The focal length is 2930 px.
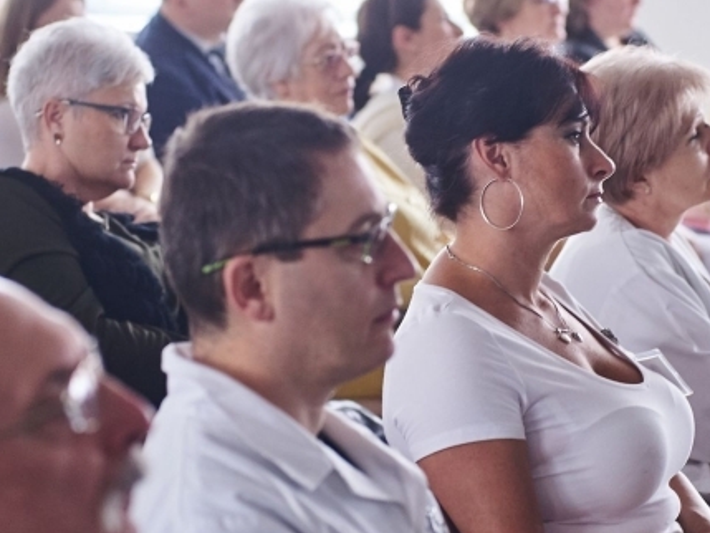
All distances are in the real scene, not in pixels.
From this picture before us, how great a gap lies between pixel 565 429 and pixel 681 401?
1.45 ft

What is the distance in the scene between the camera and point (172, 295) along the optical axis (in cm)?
291

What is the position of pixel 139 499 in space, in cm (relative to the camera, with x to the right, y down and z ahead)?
(-18, 19, 241)

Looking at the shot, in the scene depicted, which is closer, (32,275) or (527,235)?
(527,235)

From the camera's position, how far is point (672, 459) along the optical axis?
3.87m

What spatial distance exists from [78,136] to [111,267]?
1.27 feet

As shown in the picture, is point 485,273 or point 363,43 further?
point 363,43

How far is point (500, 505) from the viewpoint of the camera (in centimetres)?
342

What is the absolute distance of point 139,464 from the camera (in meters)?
1.85

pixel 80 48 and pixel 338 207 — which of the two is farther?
pixel 80 48

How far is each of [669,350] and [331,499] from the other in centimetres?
228

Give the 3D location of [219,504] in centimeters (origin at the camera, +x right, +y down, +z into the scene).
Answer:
(-11, 19, 235)

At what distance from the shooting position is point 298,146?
2627 mm

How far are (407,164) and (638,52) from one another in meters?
3.17

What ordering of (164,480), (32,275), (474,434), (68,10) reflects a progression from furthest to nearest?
1. (68,10)
2. (32,275)
3. (474,434)
4. (164,480)

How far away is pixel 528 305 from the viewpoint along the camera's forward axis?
3947mm

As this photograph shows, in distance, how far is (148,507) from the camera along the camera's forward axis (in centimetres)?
239

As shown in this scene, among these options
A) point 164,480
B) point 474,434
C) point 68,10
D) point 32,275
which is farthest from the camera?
point 68,10

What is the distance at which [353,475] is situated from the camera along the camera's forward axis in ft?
8.47

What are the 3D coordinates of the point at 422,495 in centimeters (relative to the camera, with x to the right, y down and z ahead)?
(6, 21, 275)

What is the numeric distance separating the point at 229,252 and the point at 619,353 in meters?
1.65

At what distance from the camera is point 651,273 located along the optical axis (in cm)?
479

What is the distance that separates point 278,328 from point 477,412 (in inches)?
35.8
